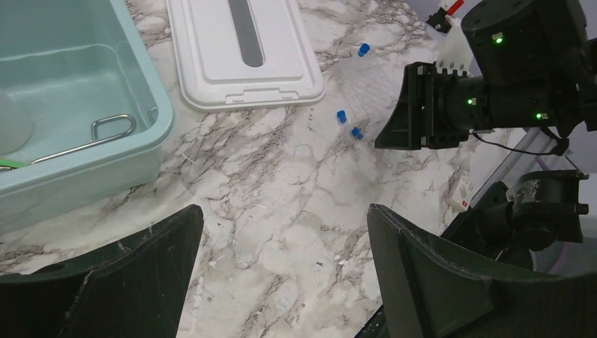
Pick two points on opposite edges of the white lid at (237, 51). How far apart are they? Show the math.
Physical size ≈ 20.8 cm
Edge pixels: (176, 57), (310, 45)
Apparent size = √((310 - 176)² + (57 - 45)²) = 135 px
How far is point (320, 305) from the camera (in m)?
0.37
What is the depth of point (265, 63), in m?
0.46
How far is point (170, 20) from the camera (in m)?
0.44
